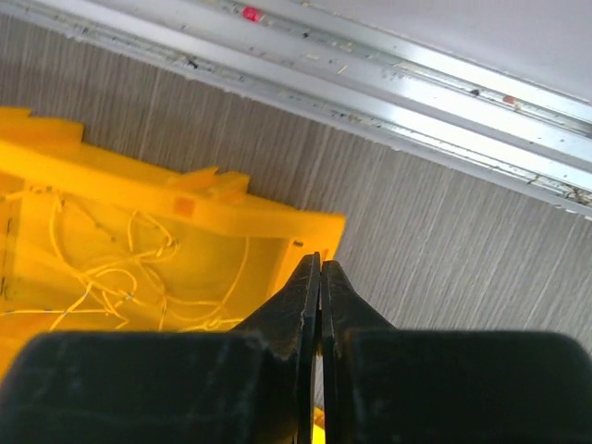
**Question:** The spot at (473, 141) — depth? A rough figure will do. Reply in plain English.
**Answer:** 206 mm.

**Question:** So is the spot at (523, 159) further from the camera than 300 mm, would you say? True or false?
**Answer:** false

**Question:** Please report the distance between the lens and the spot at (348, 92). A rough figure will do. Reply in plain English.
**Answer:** Maybe 214 mm.

